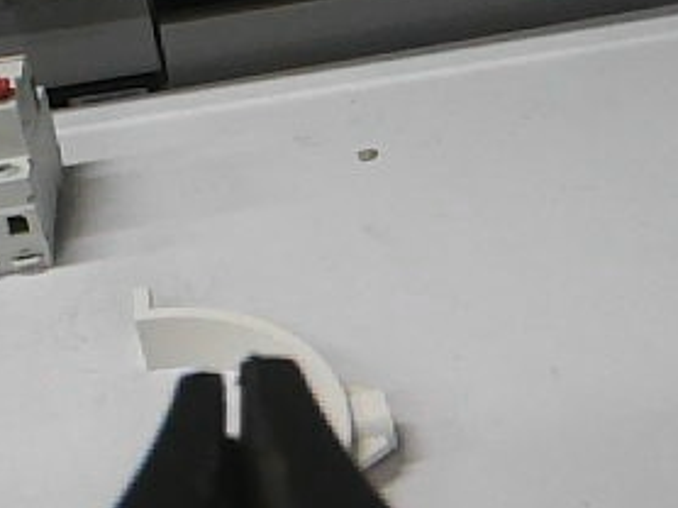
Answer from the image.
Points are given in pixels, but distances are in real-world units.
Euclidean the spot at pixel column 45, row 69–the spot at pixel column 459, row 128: 0.202 m
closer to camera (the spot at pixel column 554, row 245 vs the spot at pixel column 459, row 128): the spot at pixel column 554, row 245
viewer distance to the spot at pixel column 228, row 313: 0.392 m
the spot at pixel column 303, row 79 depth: 0.567 m
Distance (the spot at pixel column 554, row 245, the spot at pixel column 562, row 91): 0.115 m
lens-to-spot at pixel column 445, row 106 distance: 0.531 m
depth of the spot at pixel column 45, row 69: 0.564 m
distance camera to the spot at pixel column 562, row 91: 0.530 m
